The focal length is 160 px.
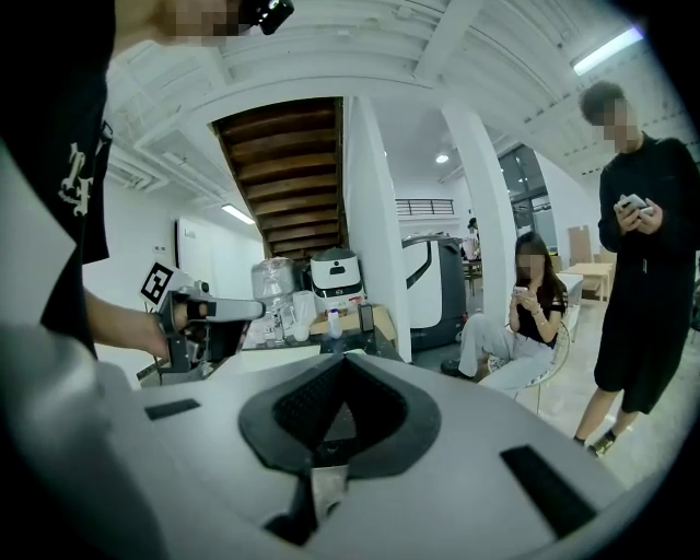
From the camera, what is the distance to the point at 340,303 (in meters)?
1.671

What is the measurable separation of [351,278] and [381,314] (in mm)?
651

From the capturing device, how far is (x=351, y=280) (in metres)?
1.737

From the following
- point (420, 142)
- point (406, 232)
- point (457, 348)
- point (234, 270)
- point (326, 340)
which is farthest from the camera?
point (406, 232)

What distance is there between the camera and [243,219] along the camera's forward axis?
302.5cm

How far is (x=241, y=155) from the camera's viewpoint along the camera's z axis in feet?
4.383

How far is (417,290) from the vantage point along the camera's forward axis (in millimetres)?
1367

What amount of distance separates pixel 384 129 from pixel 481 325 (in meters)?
5.502

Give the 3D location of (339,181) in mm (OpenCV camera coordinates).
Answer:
(-131, -1173, 1862)

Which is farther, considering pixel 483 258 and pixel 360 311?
pixel 483 258

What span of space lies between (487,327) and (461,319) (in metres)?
0.660

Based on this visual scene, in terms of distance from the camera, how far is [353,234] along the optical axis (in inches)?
89.70

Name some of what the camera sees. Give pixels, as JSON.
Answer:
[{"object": "black shirt", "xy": [76, 176]}]

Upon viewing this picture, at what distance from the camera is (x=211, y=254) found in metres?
2.564

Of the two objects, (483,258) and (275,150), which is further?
(275,150)

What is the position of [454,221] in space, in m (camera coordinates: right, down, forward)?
(4.526, -2.401, 6.317)

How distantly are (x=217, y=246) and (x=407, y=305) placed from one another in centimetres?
355.2

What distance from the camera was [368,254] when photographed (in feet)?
5.443
